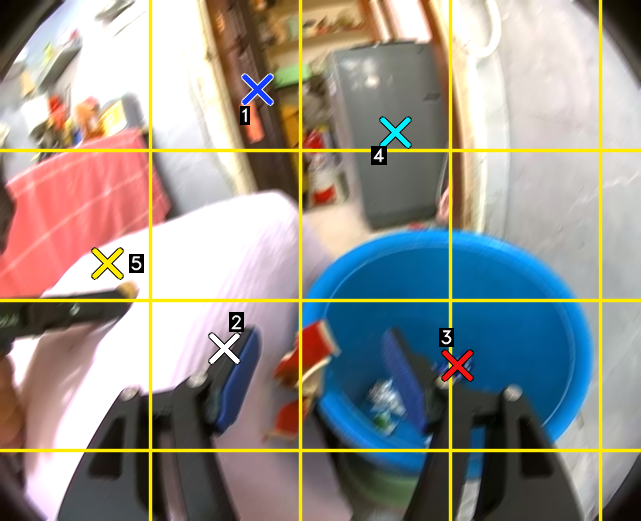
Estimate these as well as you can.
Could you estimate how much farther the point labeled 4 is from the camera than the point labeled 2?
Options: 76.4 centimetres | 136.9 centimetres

76.4 centimetres

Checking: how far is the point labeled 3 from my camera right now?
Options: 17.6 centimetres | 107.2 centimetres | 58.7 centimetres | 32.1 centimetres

32.1 centimetres

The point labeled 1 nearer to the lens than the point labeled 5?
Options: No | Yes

No

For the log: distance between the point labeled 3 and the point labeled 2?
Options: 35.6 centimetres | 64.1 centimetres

35.6 centimetres

